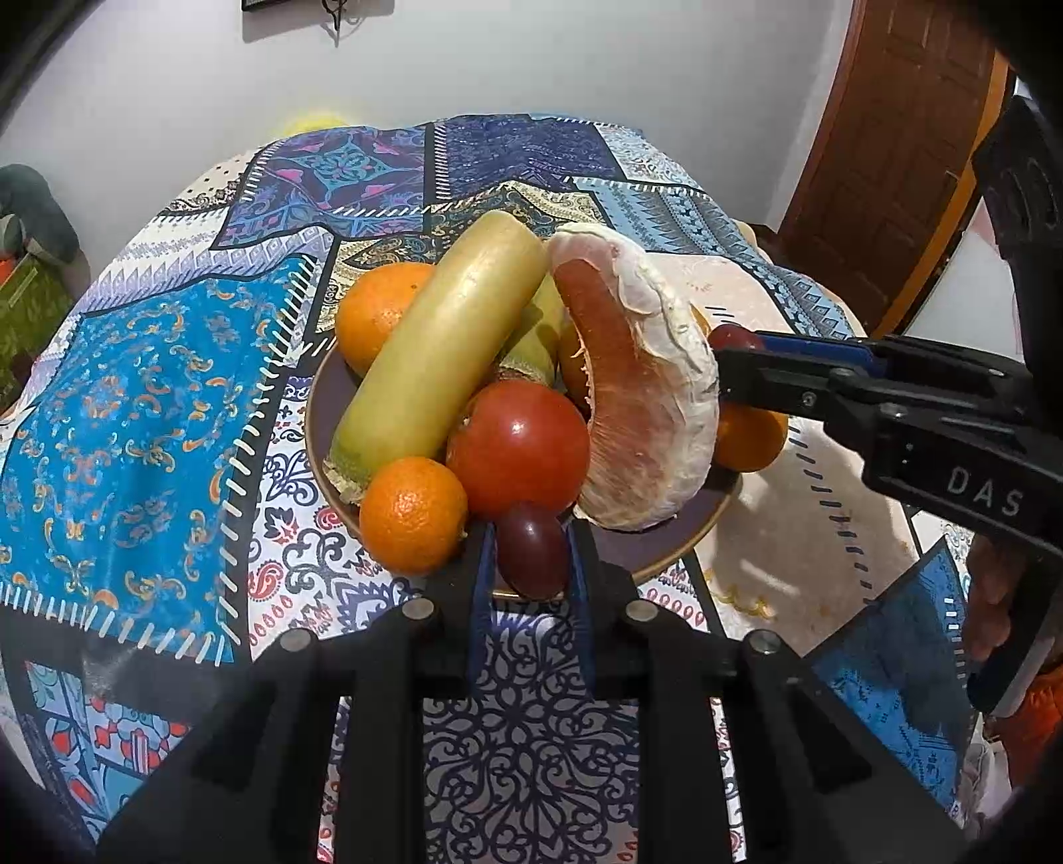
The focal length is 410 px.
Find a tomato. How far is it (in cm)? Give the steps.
Location: (522, 442)
Opposite edges: (446, 453), (589, 442)
Span in pixels = √((589 − 446)² + (453 − 442)²) = 143 px
Actual span ≈ 4.5 cm
Distance = focal length × actual span ÷ span in pixels = 410 × 4.5 ÷ 143 = 12.9 cm
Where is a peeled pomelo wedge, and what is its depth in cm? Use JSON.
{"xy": [651, 364], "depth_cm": 11.6}
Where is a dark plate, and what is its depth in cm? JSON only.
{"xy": [644, 553], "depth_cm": 13.1}
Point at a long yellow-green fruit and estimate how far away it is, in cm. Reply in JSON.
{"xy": [433, 361], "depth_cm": 12.8}
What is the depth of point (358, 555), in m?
0.136
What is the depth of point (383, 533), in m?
0.098
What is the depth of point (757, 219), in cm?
174.3
